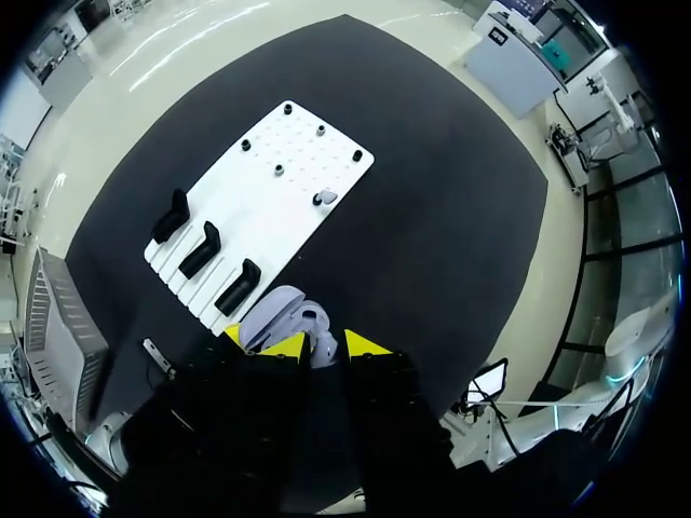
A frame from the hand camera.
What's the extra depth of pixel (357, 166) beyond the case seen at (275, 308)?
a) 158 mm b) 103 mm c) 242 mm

a

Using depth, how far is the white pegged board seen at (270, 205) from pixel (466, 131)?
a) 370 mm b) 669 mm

a

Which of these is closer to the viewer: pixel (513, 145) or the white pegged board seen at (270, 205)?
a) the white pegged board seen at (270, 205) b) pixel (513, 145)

a

